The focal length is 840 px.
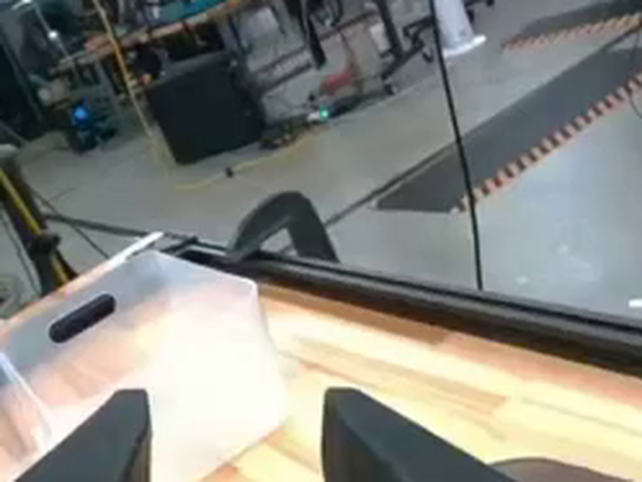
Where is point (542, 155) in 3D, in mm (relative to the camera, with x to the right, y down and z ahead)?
(705, -274, 2911)

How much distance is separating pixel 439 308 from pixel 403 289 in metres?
0.041

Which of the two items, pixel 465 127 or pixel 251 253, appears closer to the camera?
pixel 251 253

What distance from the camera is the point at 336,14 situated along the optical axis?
4.097 m

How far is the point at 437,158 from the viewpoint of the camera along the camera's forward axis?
3122mm

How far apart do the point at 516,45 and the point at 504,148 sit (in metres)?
1.311

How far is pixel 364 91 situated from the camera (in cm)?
414.3

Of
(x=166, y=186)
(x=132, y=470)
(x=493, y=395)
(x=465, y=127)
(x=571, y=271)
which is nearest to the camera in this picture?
(x=132, y=470)

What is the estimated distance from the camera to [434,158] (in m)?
3.132

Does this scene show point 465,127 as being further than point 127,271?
Yes

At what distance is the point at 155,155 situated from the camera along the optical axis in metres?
4.466

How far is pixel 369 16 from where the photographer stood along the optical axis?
14.444 feet

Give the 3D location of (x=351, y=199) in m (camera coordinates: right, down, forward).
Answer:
(0.095, -0.142, 2.993)

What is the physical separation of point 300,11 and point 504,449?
146.36 inches

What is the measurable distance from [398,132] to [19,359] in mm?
3034

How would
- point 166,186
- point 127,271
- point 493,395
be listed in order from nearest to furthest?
point 493,395, point 127,271, point 166,186

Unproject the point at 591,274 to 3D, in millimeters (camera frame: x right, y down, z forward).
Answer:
(626, 83, 2117)

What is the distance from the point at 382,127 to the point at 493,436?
3.273 meters

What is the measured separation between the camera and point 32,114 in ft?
15.334

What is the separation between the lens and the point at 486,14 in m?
4.638

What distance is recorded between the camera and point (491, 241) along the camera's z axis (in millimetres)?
2464

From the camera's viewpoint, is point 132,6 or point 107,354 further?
point 132,6

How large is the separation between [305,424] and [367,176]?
2701 millimetres
